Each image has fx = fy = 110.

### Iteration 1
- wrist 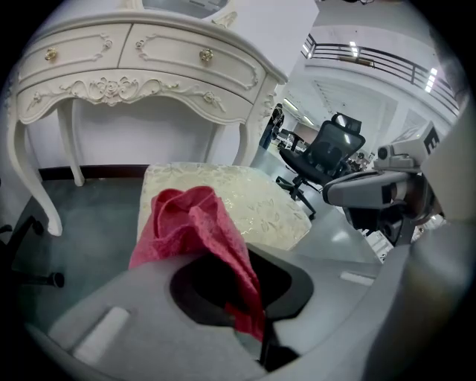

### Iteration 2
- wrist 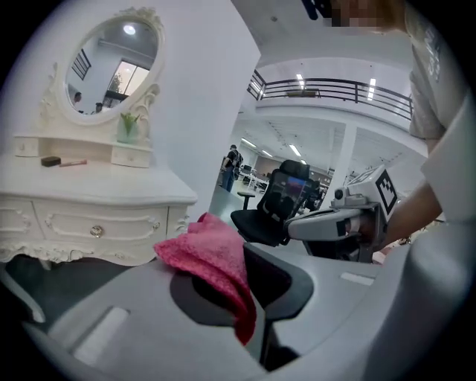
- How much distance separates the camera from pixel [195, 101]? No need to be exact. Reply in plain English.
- In camera coordinates, pixel [195, 101] has a depth of 61 centimeters.
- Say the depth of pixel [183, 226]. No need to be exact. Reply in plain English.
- Measured from the camera, pixel [183, 226] is 38 centimeters away.
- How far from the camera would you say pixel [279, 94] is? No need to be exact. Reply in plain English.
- In camera coordinates, pixel [279, 94] has a depth of 291 centimeters.
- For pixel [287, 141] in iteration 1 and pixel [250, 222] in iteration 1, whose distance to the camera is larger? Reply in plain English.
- Between pixel [287, 141] in iteration 1 and pixel [250, 222] in iteration 1, the greater distance from the camera belongs to pixel [287, 141] in iteration 1.
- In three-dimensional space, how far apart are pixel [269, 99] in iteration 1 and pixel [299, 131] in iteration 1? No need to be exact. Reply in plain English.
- The distance from pixel [269, 99] in iteration 1 to pixel [299, 131] in iteration 1 is 669 centimeters.
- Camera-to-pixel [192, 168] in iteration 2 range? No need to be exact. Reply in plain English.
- The depth at pixel [192, 168] in iteration 2 is 79 centimeters.
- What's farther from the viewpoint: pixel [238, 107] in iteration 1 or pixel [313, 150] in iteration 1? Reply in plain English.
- Of the two, pixel [238, 107] in iteration 1 and pixel [313, 150] in iteration 1, the farther is pixel [313, 150] in iteration 1.
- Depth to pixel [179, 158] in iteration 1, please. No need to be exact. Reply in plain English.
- The camera is separated from pixel [179, 158] in iteration 1 by 76 centimeters.
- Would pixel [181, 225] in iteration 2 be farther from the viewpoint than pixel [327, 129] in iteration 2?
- No.
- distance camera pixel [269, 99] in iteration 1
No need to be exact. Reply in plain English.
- Judging by eye, pixel [269, 99] in iteration 1 is 34 centimeters from the camera.
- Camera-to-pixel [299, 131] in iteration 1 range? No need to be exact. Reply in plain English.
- Seen from the camera, pixel [299, 131] in iteration 1 lies at a depth of 546 centimeters.
